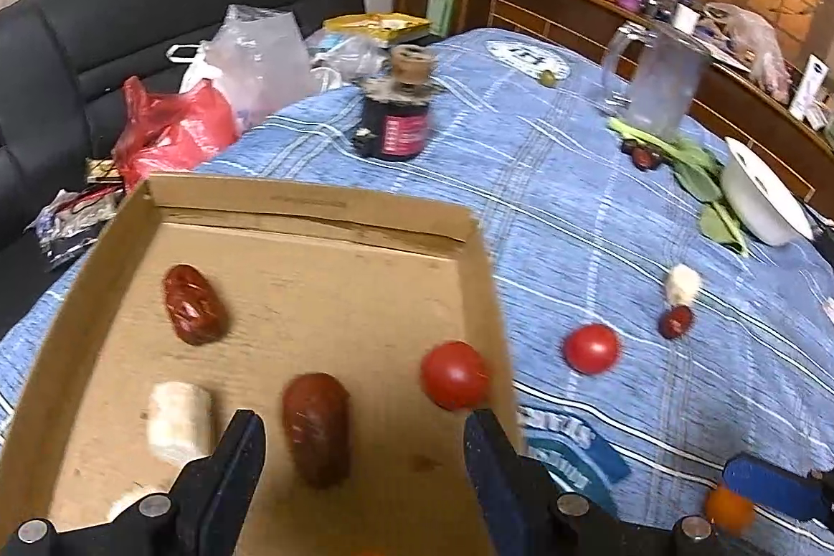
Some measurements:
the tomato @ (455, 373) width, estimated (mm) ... 32
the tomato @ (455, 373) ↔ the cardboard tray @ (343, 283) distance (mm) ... 88
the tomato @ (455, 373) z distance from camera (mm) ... 195
